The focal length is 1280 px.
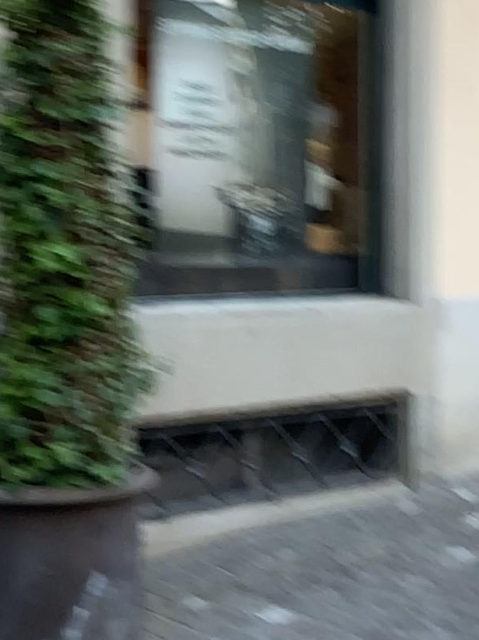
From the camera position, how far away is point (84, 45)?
4047 mm

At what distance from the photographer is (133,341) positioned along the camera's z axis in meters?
4.83

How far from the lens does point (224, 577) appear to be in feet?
14.3

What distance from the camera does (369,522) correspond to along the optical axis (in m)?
4.87

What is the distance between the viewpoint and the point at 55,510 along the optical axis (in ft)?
12.7

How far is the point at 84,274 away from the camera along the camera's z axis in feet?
13.3

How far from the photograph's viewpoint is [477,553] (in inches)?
177

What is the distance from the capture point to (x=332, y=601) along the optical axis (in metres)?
4.11
